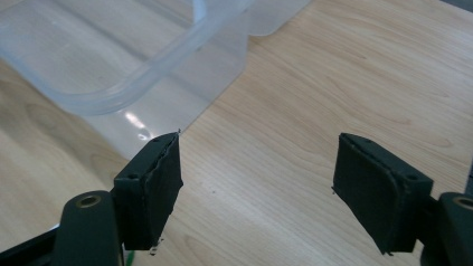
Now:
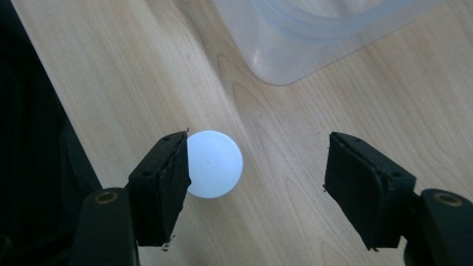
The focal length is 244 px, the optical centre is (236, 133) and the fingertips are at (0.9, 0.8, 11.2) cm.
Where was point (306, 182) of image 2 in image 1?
[211, 236]
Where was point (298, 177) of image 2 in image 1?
[198, 232]
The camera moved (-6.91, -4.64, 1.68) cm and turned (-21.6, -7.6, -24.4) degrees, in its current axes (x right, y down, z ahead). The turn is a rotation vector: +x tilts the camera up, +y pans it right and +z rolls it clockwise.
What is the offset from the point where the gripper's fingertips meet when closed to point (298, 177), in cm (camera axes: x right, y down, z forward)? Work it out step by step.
Match in image 1: (198, 232)
Lens distortion: small
Corrected for the turn = (198, 232) rotated by (21.6, 7.6, 24.4) degrees = (216, 121)
Parallax in x = 216 - 298 = -82 px
Pixels from centre = 216 - 236 = -20 px
Depth = (focal length * move right - pixels from centre * move ahead) / parallax = (244 * (-6.91) - (-20) * 1.68) / (-82) = (-1686.04 - (-33.6)) / (-82) = -1652.44 / (-82) = 20.2 cm
Right of the camera = (x - centre x) * depth / focal length = (298 - 236) * 20.2 / 244 = 5.1 cm
Down from the camera = (y - centre y) * depth / focal length = (177 - 133) * 20.2 / 244 = 3.6 cm
Offset = (right, down, depth) - fingertips = (5.1, 3.6, 20.2) - (0.9, 0.8, 11.2) = (4.2, 2.8, 9.0) cm
Between the fingers? no
